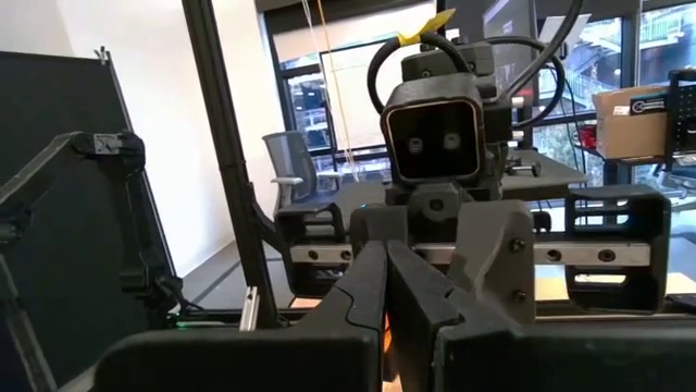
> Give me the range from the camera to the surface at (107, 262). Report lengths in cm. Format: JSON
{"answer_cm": 206.7}
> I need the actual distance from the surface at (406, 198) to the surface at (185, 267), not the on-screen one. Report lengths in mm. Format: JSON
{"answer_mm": 3372}
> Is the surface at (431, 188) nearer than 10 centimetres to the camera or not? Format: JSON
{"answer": false}
